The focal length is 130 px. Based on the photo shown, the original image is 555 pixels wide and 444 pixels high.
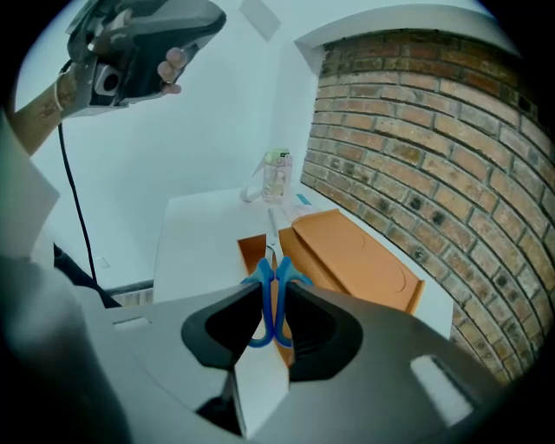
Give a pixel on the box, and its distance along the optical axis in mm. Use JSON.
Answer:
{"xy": [347, 257], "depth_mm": 204}

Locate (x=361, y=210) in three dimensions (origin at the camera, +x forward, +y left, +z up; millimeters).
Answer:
(434, -311, 35)

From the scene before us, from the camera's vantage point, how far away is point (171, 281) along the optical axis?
0.611 feet

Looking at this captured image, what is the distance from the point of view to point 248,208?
415 millimetres

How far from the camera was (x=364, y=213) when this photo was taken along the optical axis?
425 mm

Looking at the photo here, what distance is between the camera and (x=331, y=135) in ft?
1.507

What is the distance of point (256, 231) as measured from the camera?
33.0cm

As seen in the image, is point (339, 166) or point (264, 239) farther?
point (339, 166)

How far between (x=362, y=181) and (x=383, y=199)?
0.097 metres

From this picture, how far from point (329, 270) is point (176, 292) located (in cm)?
26.0

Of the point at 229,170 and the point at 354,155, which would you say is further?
the point at 229,170

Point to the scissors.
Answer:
(271, 286)

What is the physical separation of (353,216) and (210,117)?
641mm

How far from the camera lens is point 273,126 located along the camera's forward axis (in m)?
0.476

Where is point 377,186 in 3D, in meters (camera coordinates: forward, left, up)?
(0.363, -0.332, 0.112)

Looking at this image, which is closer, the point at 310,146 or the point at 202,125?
the point at 202,125

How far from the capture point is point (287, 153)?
362mm

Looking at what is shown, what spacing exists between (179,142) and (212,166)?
0.147 metres

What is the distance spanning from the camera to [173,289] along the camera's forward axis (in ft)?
0.578
